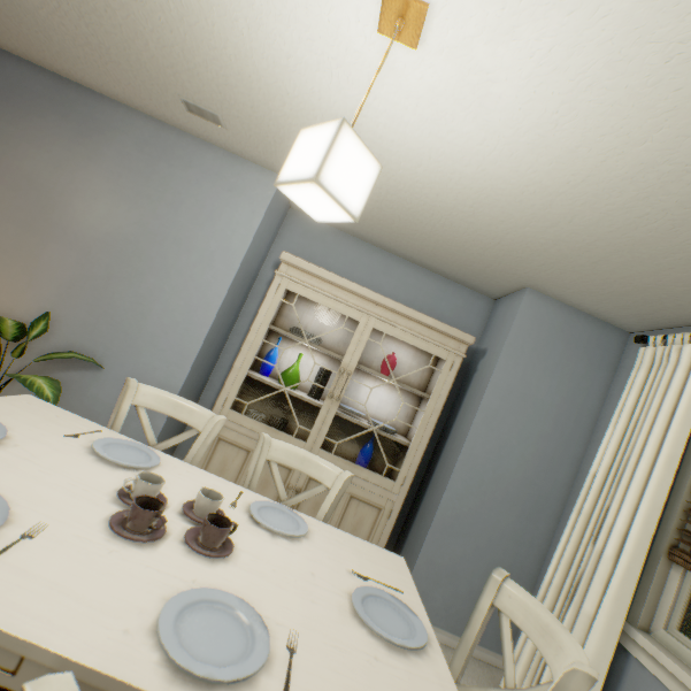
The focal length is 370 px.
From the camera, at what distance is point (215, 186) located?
8.57 ft

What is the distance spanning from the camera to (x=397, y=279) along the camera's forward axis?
3.16 metres

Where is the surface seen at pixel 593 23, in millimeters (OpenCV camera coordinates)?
(667, -865, 988)

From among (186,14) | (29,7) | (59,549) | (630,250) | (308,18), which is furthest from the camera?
(29,7)

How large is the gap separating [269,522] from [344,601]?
0.39 metres

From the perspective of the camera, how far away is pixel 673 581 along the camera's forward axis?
5.96 feet

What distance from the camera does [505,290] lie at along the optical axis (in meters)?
2.90

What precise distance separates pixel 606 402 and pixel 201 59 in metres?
3.25

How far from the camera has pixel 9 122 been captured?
101 inches

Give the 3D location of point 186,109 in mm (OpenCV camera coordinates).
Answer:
(-996, -1481, 2307)

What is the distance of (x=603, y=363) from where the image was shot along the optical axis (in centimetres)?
267

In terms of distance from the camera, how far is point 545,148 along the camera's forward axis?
145 cm

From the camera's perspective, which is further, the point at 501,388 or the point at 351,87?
the point at 501,388

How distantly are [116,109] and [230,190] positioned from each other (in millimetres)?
991

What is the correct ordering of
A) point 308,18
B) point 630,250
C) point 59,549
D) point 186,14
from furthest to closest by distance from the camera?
1. point 630,250
2. point 186,14
3. point 308,18
4. point 59,549

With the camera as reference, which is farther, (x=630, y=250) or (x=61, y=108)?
(x=61, y=108)

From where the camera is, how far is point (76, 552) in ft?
2.67

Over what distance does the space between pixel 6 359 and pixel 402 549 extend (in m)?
3.11

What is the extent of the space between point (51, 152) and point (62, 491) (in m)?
2.68

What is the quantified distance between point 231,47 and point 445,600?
11.1 ft

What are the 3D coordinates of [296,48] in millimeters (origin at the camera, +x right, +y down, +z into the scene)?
(-201, -1206, 1494)

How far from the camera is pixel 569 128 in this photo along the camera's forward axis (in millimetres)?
1315

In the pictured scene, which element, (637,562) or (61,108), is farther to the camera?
(61,108)
